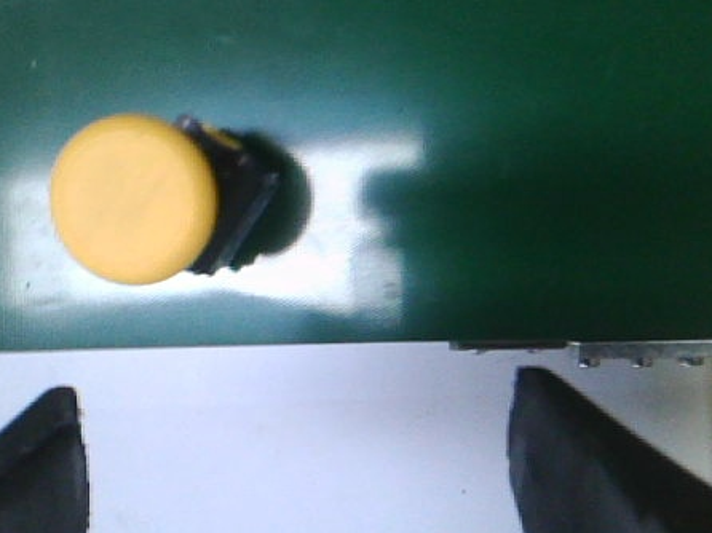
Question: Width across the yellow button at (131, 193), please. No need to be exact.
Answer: 38 millimeters

